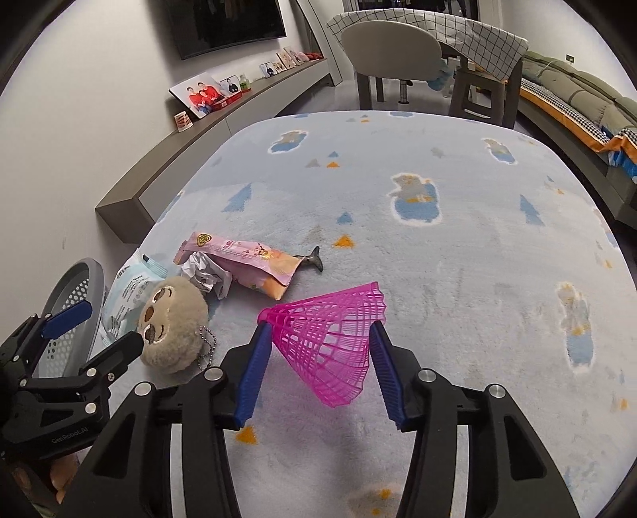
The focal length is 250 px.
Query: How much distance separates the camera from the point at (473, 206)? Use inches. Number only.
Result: 8.5
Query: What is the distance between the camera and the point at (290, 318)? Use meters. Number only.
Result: 0.129
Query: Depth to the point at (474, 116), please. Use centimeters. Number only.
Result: 93.1
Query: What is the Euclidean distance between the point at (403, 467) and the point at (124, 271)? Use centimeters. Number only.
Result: 28.2
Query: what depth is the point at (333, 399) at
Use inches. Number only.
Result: 4.9
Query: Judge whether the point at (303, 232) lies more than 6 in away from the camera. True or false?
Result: true
